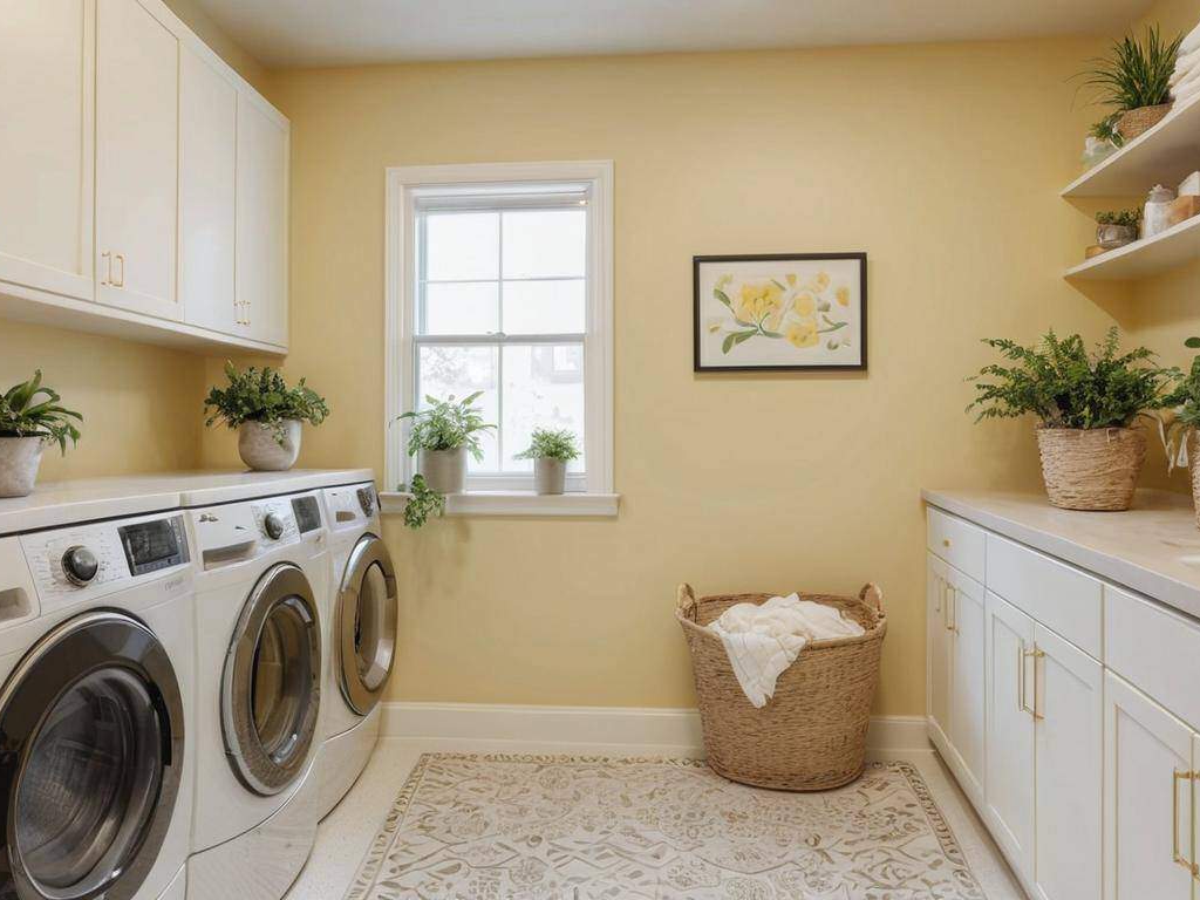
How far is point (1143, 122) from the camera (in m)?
2.115
